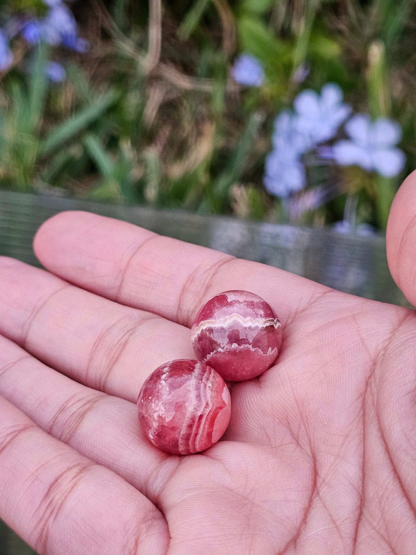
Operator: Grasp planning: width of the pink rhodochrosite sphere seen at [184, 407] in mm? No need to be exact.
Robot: About 22 mm
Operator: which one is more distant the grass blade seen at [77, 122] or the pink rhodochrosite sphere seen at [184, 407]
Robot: The grass blade
